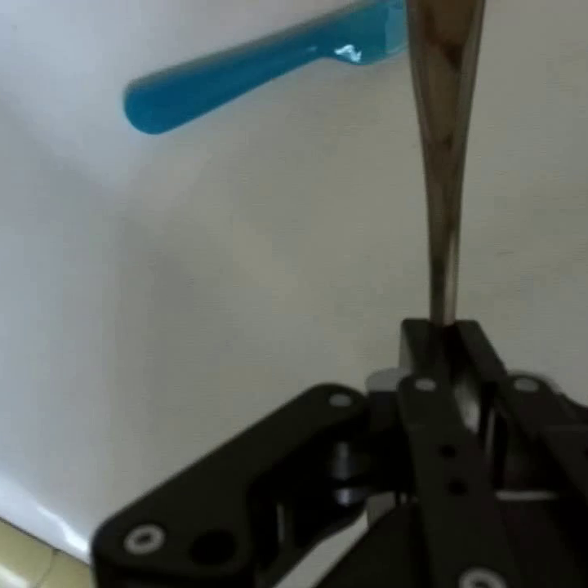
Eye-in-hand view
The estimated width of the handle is 1.8 cm.
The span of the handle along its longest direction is 9.3 cm.
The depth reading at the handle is 25.8 cm.
